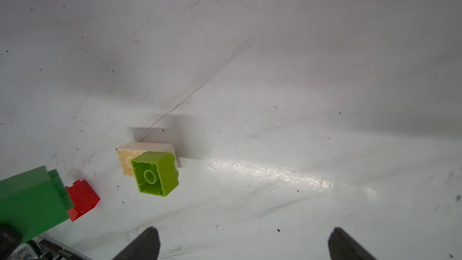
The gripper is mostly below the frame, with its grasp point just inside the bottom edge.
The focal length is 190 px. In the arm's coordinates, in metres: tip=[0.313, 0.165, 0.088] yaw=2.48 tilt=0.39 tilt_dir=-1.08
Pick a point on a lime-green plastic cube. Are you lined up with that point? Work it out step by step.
Lime-green plastic cube: pixel (154, 169)
Going straight down, the gripper lands at: (276, 169)
Gap right in the image: about -0.101 m
Gap up in the image: about -0.001 m
Image right, in the arm's axes = (cos(yaw), sin(yaw)) = (cos(2.48), sin(2.48)) = (-0.789, 0.614)
Image up, in the arm's axes = (-sin(yaw), cos(yaw)) = (-0.614, -0.789)
Move = gap right * image right + gap up * image up = -0.101 * (-0.789, 0.614) + (-0.001) * (-0.614, -0.789) = (0.080, -0.061) m
New position = tip + move = (0.313, 0.165) + (0.080, -0.061) = (0.393, 0.104) m
Distance to move = sqrt(0.080^2 + (-0.061)^2) = 0.101 m
Lined up (within 0.02 m)? 0.101 >= 0.02, so no
